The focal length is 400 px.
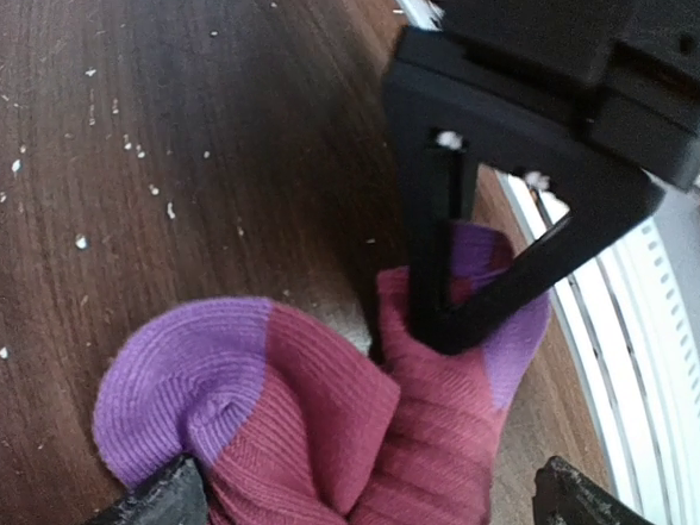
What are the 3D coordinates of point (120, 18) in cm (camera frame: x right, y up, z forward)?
(-9.7, 10.3, 12.9)

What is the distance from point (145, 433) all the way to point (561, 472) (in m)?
0.098

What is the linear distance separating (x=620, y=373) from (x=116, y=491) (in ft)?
0.717

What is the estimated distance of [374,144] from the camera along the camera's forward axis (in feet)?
0.495

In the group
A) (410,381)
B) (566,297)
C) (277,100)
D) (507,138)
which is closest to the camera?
(507,138)

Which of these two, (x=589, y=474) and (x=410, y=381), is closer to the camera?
(x=410, y=381)

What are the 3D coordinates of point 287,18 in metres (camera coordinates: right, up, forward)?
(-0.029, 0.110, 0.157)

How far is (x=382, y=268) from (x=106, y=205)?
9.3cm

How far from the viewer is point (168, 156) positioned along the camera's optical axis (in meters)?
0.121

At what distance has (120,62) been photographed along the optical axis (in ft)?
0.406

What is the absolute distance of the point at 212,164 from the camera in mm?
126

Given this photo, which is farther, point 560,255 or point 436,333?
point 436,333

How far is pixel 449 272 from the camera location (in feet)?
0.372

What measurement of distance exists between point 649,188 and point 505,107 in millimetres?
33

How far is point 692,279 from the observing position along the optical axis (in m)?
0.220

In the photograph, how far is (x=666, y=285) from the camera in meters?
0.200

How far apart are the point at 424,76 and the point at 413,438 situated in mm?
88

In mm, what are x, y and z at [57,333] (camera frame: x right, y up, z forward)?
(-85, -20, 94)

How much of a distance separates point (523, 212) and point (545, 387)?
0.256 ft

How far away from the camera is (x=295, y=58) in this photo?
151 mm

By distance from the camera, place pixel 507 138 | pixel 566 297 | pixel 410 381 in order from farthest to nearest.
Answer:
1. pixel 566 297
2. pixel 410 381
3. pixel 507 138

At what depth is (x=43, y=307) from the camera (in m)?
0.094

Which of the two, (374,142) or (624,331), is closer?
(374,142)
